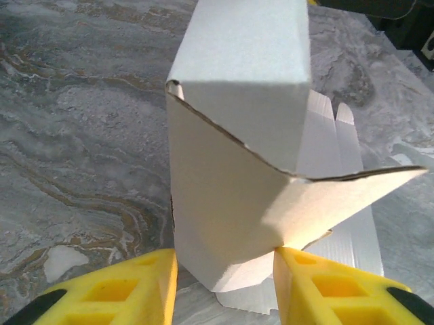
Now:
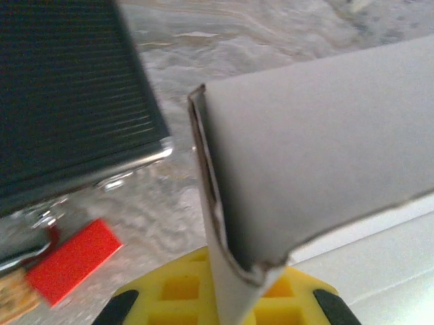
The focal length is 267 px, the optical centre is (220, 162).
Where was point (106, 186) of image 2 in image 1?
out of view
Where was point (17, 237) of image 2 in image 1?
out of view
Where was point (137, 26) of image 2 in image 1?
out of view
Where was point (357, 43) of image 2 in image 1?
out of view
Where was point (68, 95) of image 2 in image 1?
out of view
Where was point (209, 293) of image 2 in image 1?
on the gripper
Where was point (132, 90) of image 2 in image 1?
out of view
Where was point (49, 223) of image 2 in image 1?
out of view
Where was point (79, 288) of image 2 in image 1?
out of view
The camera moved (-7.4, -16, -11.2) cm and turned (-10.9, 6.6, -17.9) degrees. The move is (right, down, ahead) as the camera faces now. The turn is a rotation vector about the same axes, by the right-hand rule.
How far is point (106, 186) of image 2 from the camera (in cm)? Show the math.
In image 1: out of view, so can't triangulate
Estimated depth ≈ 21.2 cm
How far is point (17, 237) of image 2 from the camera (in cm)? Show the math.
In image 1: out of view, so can't triangulate
Estimated depth ≈ 19.9 cm
